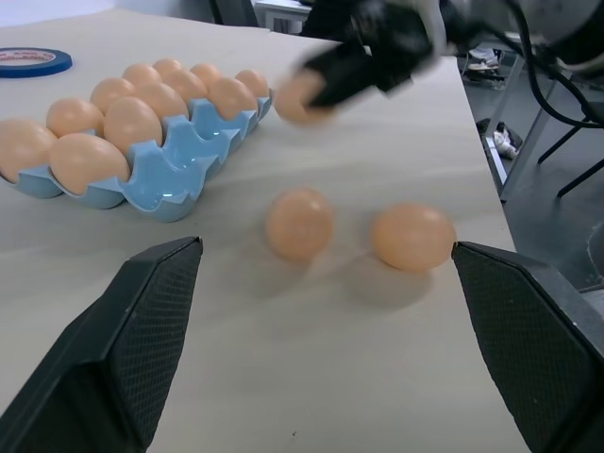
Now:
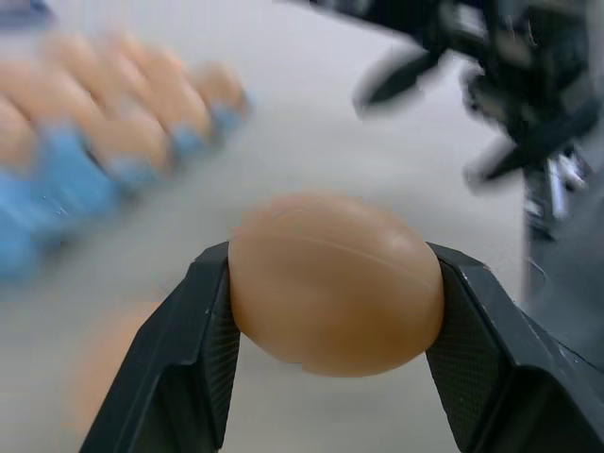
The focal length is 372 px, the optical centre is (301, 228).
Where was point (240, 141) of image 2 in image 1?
[281, 129]
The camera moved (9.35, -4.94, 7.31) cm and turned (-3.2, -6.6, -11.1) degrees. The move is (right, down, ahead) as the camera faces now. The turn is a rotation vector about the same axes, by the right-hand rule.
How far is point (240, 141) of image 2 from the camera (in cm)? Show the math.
Same point in image 1: (281, 129)
Lens distortion: small
Without the rotation = (281, 129) rotated by (3.2, 6.6, 11.1) degrees = (346, 108)
Disparity in x = 346 − 240 = 106 px
Pixels from centre = 346 − 301 = 45 px
Depth = (focal length × move right − pixels from centre × move ahead) ÷ disparity = (372 × 9.35 − 45 × 7.31) ÷ 106 = (3478.2 − 328.95) ÷ 106 = 3149.25 ÷ 106 = 29.7 cm
